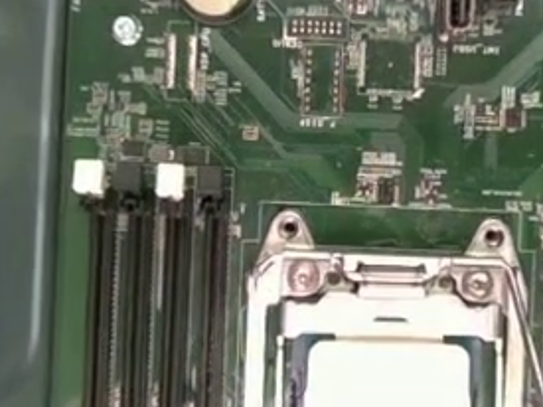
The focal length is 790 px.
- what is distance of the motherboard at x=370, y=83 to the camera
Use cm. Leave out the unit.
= 21.1
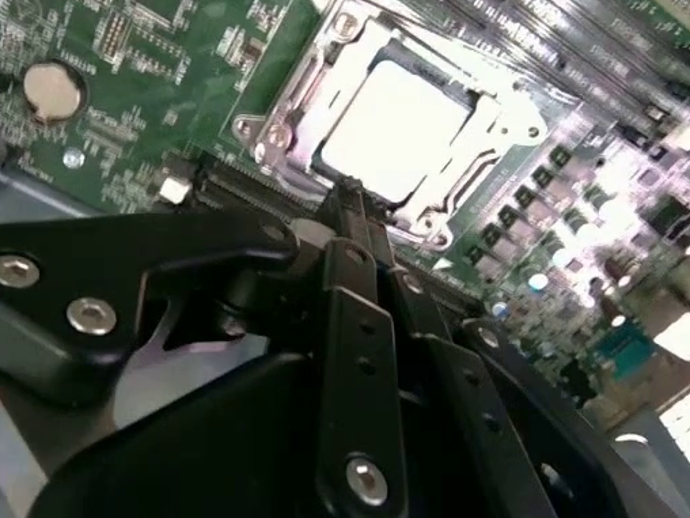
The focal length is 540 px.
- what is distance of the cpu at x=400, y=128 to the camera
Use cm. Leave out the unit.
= 19.7
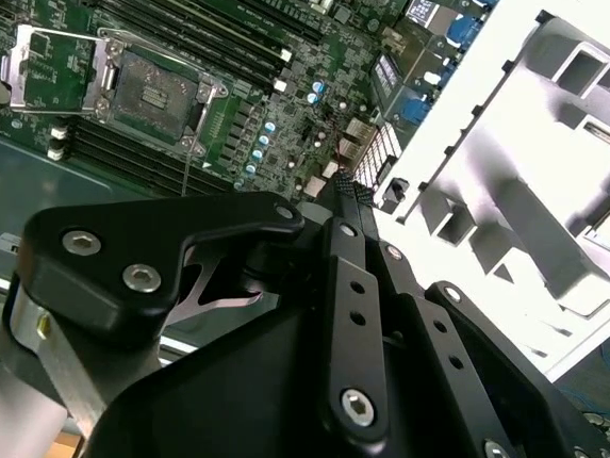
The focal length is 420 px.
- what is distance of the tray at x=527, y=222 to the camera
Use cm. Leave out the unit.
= 33.7
